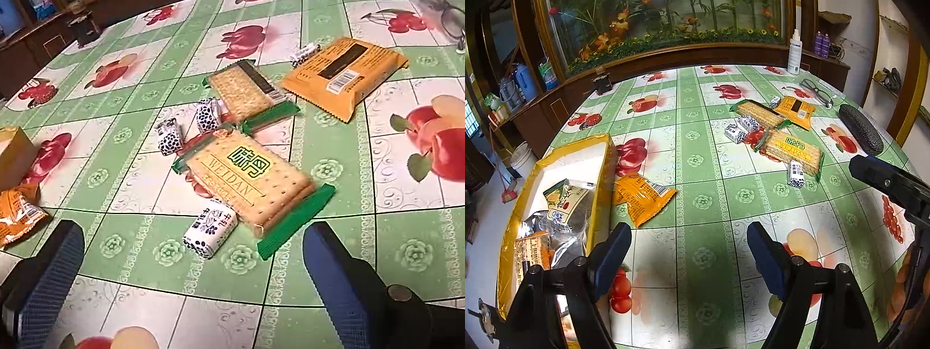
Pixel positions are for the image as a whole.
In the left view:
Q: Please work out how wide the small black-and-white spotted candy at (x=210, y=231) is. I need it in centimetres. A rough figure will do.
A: 2 cm
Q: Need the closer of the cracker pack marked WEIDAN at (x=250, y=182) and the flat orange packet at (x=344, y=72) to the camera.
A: the cracker pack marked WEIDAN
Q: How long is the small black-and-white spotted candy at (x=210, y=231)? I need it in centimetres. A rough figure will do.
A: 4 cm
